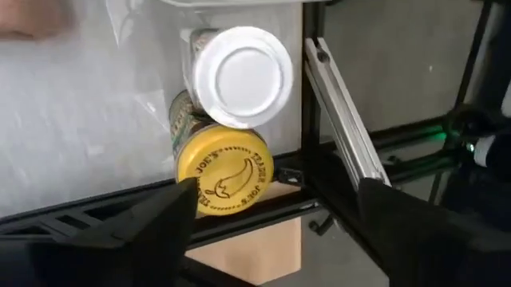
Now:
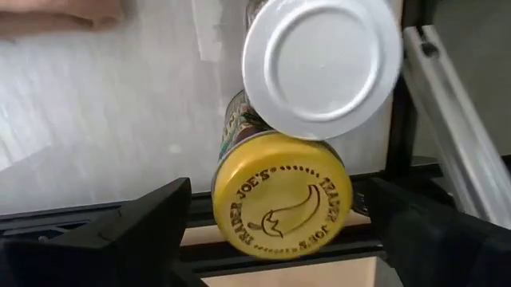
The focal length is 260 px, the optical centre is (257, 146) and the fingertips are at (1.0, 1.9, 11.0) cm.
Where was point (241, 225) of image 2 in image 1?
[200, 192]
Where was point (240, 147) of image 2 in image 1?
[195, 137]
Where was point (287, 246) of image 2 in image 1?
[233, 204]
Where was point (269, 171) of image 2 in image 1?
[218, 151]
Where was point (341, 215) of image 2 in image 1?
[267, 177]
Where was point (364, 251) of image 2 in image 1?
[294, 213]
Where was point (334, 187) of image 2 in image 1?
[261, 159]
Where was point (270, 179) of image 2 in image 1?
[218, 157]
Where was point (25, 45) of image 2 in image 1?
out of view
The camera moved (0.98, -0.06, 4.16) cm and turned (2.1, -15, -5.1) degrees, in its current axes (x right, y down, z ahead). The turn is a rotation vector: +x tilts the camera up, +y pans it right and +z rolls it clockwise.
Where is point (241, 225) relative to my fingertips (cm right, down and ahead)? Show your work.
Same point in image 1: (200, 192)
Lens distortion: small
With the camera's turn undone = (200, 192) rotated by (-2.1, 15, 5.1) degrees = (265, 199)
Shift in y = 199 - 225 = -26 px
Pixels from centre = 199 - 146 = 53 px
Depth = (focal length * move down - pixels from centre * move ahead) / shift = (260 * (-0.06) - 53 * 4.16) / (-26) = (-15.6 - 220.48) / (-26) = -236.08 / (-26) = 9.1 cm
Right of the camera = (x - centre x) * depth / focal length = (241 - 257) * 9.1 / 260 = -0.6 cm
Down from the camera = (y - centre y) * depth / focal length = (225 - 146) * 9.1 / 260 = 2.8 cm
From the fingertips = (right, down, depth) - fingertips = (-0.6, 2.8, 9.1) - (1.0, 1.9, 11.0) = (-1.6, 0.9, -1.9) cm
Between the fingers? yes
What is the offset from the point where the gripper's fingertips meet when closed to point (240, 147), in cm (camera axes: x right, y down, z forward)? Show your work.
Same point in image 1: (195, 137)
Lens distortion: small
With the camera's turn undone = (195, 137) rotated by (-2.1, 15, 5.1) degrees = (265, 144)
Shift in x = 265 - 240 = 25 px
Pixels from centre = 265 - 257 = 8 px
Depth = (focal length * move right - pixels from centre * move ahead) / shift = (260 * 0.98 - 8 * 4.16) / 25 = (254.8 - 33.28) / 25 = 221.52 / 25 = 8.9 cm
Right of the camera = (x - centre x) * depth / focal length = (240 - 257) * 8.9 / 260 = -0.6 cm
Down from the camera = (y - centre y) * depth / focal length = (147 - 146) * 8.9 / 260 = 0.0 cm
From the fingertips = (right, down, depth) - fingertips = (-0.6, 0.0, 8.9) - (1.0, 1.9, 11.0) = (-1.6, -1.9, -2.1) cm
Between the fingers? no
